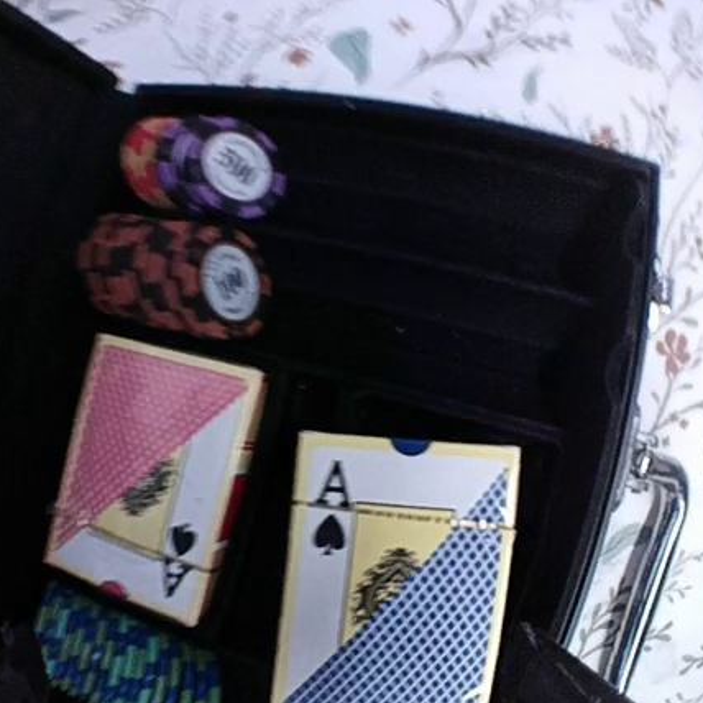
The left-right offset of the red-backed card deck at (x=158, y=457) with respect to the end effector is 4.0 cm left.
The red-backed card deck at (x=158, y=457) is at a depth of 18.7 cm.
